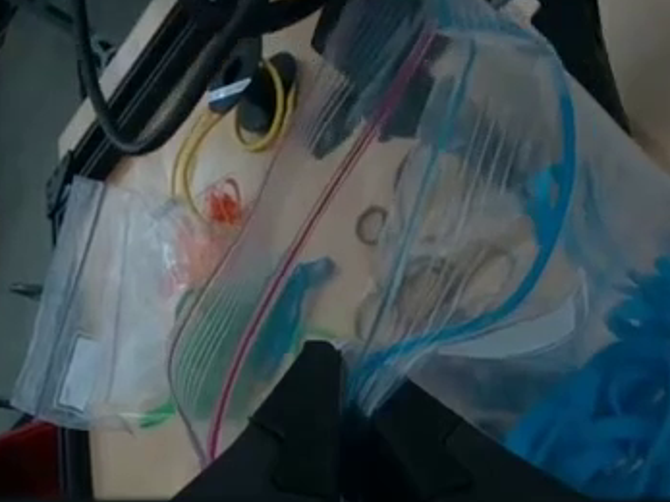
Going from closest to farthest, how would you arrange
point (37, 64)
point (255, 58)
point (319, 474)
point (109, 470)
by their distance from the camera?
point (319, 474)
point (255, 58)
point (109, 470)
point (37, 64)

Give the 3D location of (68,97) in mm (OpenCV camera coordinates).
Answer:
(-1352, -777, 3070)

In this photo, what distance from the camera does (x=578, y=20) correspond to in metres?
0.250

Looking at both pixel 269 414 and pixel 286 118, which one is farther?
pixel 286 118

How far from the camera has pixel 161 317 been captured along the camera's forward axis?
0.443 metres

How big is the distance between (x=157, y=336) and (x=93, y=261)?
6.9cm

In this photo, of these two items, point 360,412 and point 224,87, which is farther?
point 224,87

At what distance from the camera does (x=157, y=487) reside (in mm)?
444

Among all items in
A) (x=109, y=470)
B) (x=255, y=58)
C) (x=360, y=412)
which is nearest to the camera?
(x=360, y=412)

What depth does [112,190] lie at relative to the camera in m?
0.427

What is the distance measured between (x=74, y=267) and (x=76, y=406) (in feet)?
0.310

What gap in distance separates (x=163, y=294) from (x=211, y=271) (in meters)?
0.044

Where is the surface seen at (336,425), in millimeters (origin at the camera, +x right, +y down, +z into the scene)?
(0, 21, 74)

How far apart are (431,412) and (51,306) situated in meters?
0.388

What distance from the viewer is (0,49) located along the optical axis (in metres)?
4.314

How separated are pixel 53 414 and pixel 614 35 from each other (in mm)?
383

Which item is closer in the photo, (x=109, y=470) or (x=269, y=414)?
(x=269, y=414)

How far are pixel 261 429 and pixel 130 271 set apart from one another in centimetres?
40.9

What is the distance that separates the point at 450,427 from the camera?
7.3 centimetres

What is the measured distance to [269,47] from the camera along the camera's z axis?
0.521 meters

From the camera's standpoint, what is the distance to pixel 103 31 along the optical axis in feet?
9.697

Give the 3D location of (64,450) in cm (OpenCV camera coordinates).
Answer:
(-23.6, 17.4, 52.4)

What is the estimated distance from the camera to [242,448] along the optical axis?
2.63 inches
